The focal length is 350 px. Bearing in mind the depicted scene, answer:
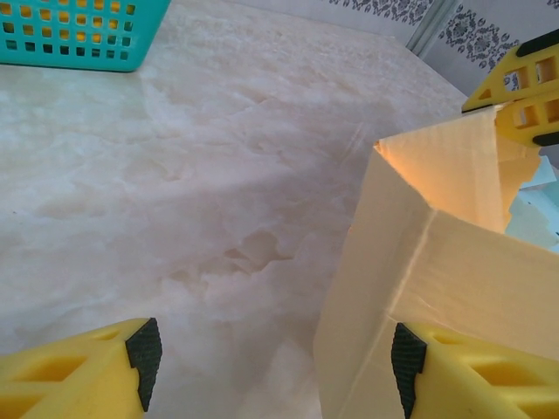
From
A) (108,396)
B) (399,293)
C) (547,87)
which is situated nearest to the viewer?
(108,396)

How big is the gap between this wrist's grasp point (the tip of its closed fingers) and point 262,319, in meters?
0.099

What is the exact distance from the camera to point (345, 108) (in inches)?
16.13

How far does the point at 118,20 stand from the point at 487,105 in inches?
9.90

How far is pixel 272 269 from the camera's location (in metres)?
0.214

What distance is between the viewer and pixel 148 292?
176mm

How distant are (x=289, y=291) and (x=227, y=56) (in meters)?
0.296

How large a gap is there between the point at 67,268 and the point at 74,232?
22 mm

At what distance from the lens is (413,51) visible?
2.558ft

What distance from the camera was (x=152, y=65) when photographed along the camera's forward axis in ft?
1.055

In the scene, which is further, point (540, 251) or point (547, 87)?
point (547, 87)

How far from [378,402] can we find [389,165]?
0.265ft

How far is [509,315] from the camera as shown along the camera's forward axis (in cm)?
8.9

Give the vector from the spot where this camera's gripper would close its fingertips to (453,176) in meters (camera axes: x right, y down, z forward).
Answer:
(0.058, -0.046, 0.017)

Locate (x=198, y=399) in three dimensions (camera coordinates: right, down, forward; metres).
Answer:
(-0.033, 0.083, 0.152)

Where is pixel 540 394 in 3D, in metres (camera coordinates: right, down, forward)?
(0.045, 0.031, 0.058)

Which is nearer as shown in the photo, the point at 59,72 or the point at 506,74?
the point at 506,74

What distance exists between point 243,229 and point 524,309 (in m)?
0.165

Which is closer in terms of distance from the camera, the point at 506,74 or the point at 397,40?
the point at 506,74

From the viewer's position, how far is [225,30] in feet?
1.442

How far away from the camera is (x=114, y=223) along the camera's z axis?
19.6 cm

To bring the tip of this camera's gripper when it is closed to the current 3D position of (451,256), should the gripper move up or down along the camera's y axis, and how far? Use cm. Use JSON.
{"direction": "up", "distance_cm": 2.3}

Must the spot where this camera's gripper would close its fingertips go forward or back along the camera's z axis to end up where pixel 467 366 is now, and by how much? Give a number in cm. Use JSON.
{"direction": "back", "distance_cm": 2.7}

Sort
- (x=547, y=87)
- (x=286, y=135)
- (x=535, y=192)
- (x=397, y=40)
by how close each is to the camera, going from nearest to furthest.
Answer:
(x=547, y=87) < (x=286, y=135) < (x=535, y=192) < (x=397, y=40)

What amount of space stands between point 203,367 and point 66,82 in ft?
0.773

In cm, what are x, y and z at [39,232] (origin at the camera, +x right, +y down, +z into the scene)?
(-12.1, 1.0, 17.6)

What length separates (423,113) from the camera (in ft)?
1.641
